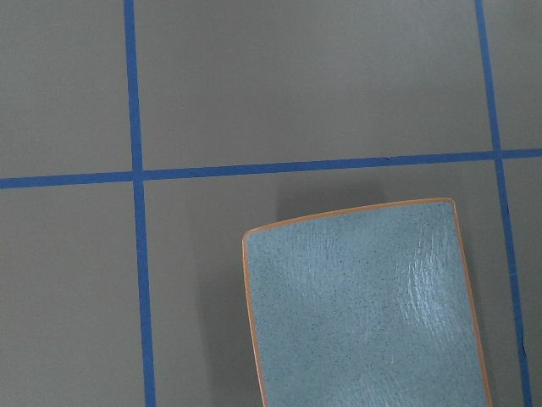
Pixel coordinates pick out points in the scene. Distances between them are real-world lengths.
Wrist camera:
Please estimate how far the point at <415, 292> lies from the point at <25, 137>. Use a full sentence.

The real-world distance between the point at <415, 292> and the point at <25, 137> is approximately 41.5 centimetres.

What's the distance to the point at <505, 164> from the camera position? Use a full sentence.

The camera is separated from the point at <505, 164> by 46.0 centimetres.

Hey, which is nearer the camera, the point at <415, 292> or the point at <465, 147>? Use a full sentence.

When the point at <415, 292> and the point at <465, 147> are compared by distance to the camera, the closer is the point at <415, 292>.

Please compute the straight-line distance between the point at <465, 147> and the point at <315, 363>. Use a full sentence.

Going straight from the point at <465, 147> to the point at <315, 363> covers 29.6 centimetres.

How far does the point at <315, 363> lie from the point of view of this shot? Use a full sentence.

Seen from the camera, the point at <315, 363> lies at a depth of 36.6 centimetres.

How far off is the point at <462, 253> from whoever took this picture? Use a full sentence.

The point at <462, 253> sits 37.6 centimetres from the camera.

What distance is the point at <25, 137> from the camera at? Use a full sentence.

In camera coordinates, the point at <25, 137> has a depth of 39.2 centimetres.

How far into the scene is the point at <485, 242>, counting from the camera? Use a full sentence.

The distance from the camera to the point at <485, 242> is 44.8 centimetres.

